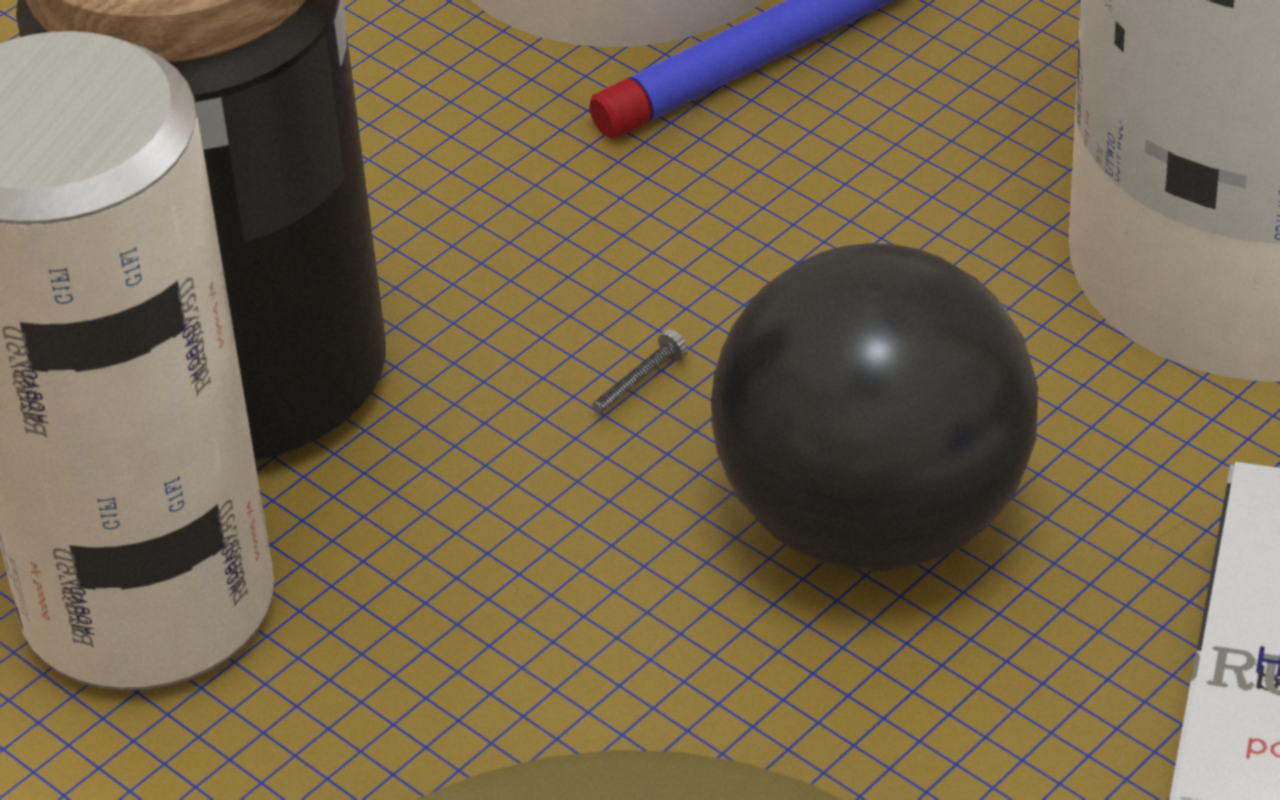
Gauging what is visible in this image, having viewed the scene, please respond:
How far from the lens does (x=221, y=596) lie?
71.9 centimetres

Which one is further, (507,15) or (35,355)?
(507,15)

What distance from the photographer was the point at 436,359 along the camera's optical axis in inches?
31.42

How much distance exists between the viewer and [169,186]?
649 millimetres

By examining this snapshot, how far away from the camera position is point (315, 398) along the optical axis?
765 millimetres

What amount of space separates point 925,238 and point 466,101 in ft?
0.394

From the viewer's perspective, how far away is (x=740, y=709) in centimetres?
72.1

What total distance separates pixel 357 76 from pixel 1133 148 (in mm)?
208

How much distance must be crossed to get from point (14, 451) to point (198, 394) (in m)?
0.037

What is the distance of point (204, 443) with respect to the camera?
2.269ft

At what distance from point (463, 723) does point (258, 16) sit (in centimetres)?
14.6

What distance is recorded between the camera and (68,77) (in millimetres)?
661

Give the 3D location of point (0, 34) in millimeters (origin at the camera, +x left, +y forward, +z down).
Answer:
(158, 889, -90)

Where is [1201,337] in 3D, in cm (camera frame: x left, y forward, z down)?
(-12.2, 77.8, -1.4)

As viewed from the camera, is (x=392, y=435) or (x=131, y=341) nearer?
(x=131, y=341)

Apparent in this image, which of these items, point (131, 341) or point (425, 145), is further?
point (425, 145)

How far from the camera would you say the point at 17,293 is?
2.137 feet
